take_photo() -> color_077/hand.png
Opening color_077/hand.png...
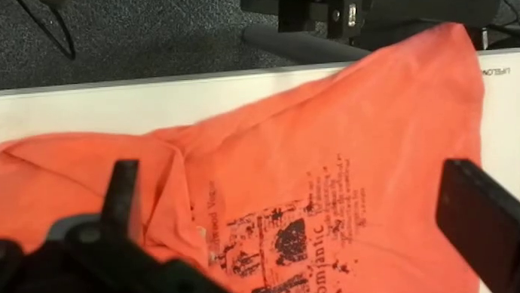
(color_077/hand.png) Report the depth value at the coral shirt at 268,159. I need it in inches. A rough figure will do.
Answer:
It's 23 inches away.
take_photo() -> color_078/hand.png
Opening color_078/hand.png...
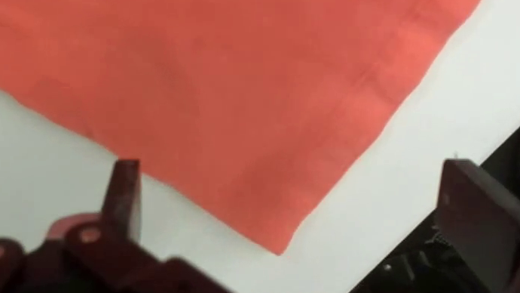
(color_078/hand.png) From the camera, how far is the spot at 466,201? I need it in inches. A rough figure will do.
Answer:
I'd estimate 6 inches.
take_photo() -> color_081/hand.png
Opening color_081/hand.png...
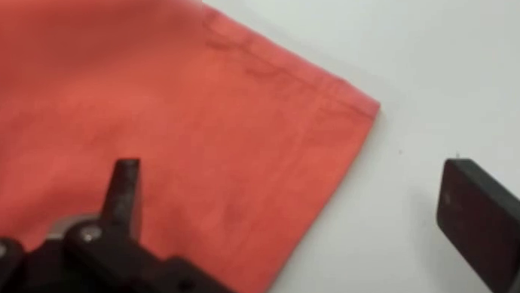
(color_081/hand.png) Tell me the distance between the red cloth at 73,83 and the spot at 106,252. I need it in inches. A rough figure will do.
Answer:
4 inches or so.
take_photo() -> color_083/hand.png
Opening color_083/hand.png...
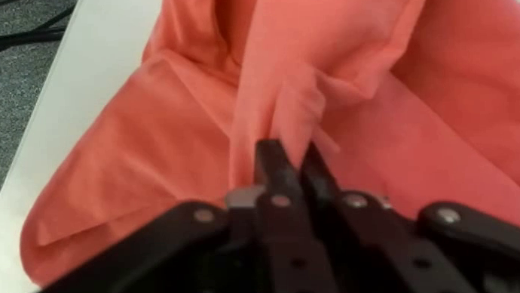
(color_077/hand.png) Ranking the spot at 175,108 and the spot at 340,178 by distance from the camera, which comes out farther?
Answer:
the spot at 340,178
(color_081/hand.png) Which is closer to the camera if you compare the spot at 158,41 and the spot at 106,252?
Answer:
I'd say the spot at 106,252.
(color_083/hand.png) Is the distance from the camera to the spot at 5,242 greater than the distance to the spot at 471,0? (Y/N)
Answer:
Y
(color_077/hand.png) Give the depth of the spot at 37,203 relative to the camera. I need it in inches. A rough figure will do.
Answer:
Depth: 20 inches.
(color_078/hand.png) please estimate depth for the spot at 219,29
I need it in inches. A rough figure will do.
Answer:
Its depth is about 8 inches.
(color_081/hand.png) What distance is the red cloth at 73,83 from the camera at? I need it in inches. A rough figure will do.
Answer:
8 inches from the camera.
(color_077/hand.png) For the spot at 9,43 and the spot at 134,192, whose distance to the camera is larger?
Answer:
The spot at 9,43 lies farther out.
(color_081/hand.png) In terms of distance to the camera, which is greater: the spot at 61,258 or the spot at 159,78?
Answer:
The farther one is the spot at 159,78.
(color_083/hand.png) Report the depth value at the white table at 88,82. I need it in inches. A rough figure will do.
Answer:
Its depth is about 12 inches.
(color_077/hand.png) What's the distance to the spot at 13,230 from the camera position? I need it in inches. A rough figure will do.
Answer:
That's 20 inches.
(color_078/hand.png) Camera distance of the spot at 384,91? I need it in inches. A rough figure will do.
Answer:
Close to 9 inches.
